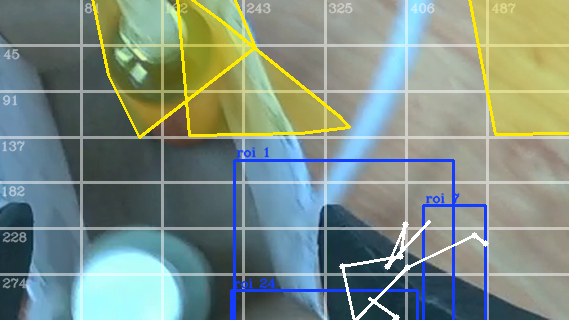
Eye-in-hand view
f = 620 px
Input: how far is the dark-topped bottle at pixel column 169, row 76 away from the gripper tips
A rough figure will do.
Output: 16 cm
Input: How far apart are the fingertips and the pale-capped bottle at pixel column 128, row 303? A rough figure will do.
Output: 13 cm
